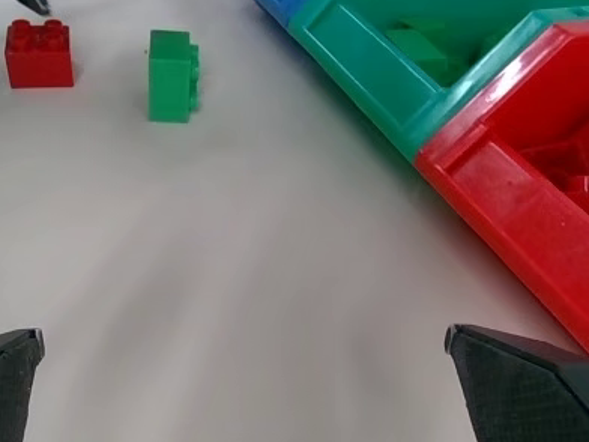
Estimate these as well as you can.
**Exchanging the small green studded plastic brick @ (173, 54) with the red block @ (36, 50), does the red block @ (36, 50) travel toward the image's left or right side?**
right

**If the small green studded plastic brick @ (173, 54) were pulled directly toward the red block @ (36, 50), would it move to the right or left in the image?**
left

